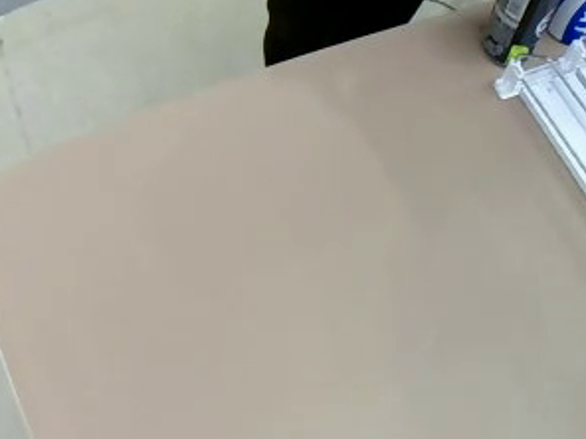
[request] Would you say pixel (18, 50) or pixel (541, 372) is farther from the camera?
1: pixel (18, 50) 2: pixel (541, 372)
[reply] 1
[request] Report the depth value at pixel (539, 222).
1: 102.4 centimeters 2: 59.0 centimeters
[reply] 2
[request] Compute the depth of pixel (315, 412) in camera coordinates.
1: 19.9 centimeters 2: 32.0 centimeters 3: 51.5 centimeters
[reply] 3
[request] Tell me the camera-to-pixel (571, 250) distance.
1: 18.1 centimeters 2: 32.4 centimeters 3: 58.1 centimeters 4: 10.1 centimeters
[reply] 3
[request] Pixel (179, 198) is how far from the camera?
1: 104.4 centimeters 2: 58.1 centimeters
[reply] 2
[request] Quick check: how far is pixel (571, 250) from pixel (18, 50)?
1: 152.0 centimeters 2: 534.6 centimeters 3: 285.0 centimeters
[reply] 1
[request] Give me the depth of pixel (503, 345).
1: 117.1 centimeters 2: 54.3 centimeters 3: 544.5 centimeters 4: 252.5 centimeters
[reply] 2
